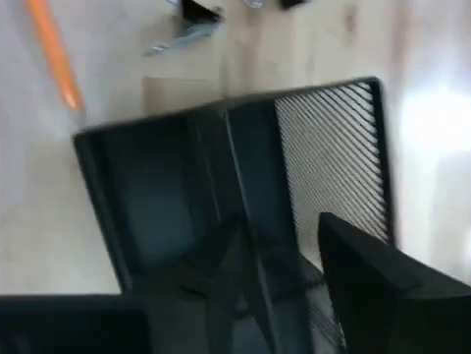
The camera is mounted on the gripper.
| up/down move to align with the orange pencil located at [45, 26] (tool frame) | up 6.9 centimeters |
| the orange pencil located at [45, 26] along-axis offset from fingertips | 7.1 centimeters |
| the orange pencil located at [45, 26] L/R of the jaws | left |
